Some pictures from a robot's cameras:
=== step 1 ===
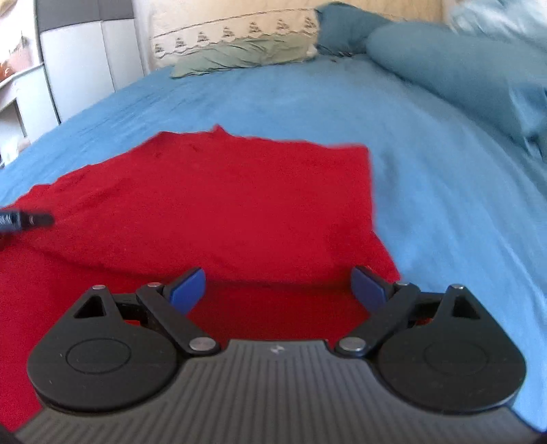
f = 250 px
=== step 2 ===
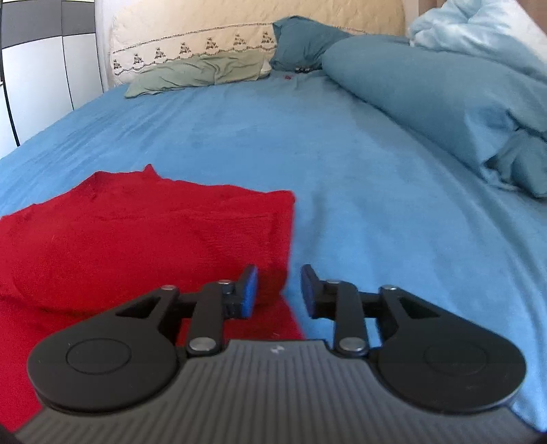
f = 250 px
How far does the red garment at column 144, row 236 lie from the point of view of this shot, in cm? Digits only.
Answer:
16.1
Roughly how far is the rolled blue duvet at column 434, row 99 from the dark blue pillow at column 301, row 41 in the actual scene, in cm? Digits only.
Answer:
100.4
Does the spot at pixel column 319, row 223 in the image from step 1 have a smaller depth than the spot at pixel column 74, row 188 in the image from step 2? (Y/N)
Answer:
Y.
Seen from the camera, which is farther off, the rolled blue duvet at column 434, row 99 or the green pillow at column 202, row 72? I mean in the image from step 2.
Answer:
green pillow
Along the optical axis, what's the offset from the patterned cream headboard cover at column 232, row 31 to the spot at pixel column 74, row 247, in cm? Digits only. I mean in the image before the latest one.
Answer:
-96.8
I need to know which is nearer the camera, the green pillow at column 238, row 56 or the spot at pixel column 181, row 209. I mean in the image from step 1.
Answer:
spot at pixel column 181, row 209
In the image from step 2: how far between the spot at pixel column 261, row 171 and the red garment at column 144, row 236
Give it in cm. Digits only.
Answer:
14.7
